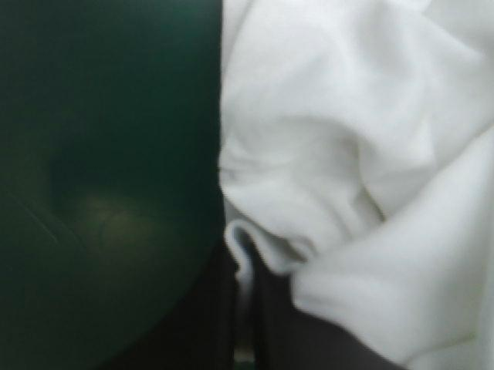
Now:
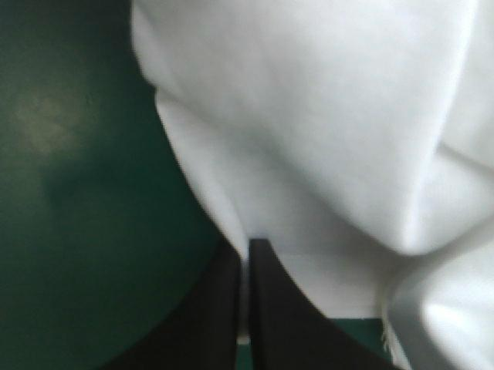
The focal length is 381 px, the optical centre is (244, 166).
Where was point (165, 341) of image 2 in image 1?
on the gripper
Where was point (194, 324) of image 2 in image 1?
on the gripper
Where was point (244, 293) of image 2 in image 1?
on the gripper
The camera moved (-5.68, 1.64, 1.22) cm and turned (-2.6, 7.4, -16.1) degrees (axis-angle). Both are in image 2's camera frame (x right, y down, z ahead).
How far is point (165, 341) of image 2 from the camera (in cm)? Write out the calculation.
Match in image 1: it moves with the camera, so can't triangulate
Estimated depth ≈ 6.6 cm
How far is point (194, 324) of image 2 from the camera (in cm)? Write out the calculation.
Match in image 1: it moves with the camera, so can't triangulate
Estimated depth ≈ 7.3 cm
